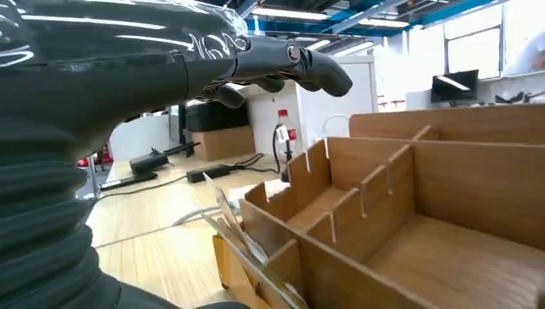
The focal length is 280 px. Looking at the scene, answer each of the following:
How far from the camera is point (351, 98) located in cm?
57.0
